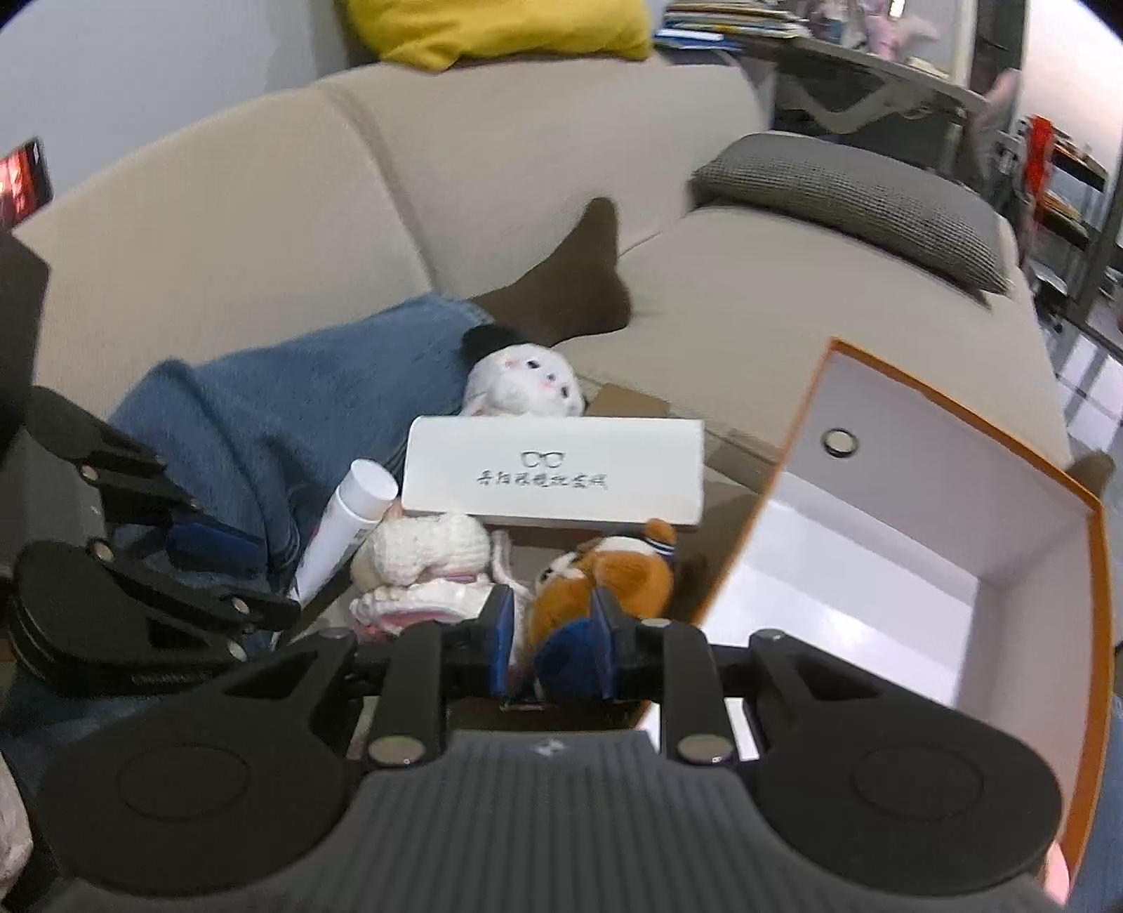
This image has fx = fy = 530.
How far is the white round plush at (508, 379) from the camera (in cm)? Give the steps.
True span ~ 7.0 cm
Edges: (467, 379), (577, 380)
Span in pixels = sqrt((577 - 467)**2 + (380 - 379)**2) = 110 px
Depth = focal length * true span / span in pixels = 530 * 7.0 / 110 = 33.7 cm
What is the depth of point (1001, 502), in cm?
22.9
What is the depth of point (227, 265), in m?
0.31
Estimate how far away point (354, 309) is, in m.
0.39
